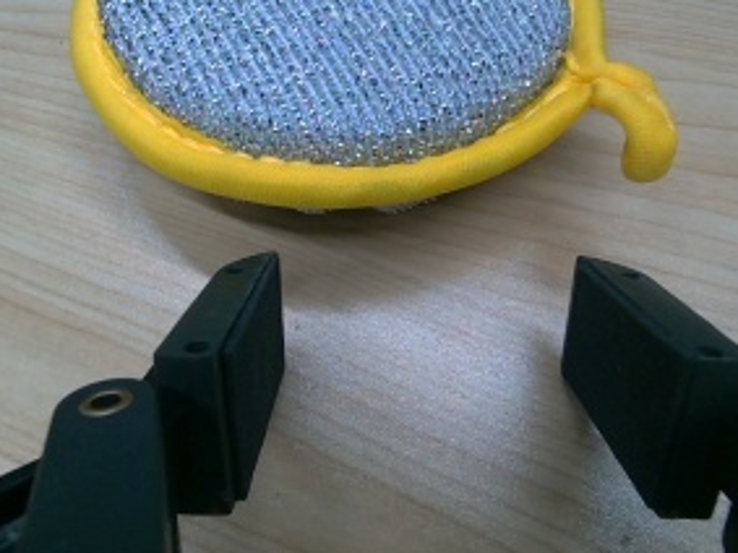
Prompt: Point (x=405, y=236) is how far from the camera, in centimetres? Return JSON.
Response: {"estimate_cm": 12.4}

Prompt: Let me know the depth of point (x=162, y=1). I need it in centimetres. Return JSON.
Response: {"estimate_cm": 11.5}

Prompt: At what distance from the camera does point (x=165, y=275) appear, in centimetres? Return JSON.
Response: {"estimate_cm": 11.9}

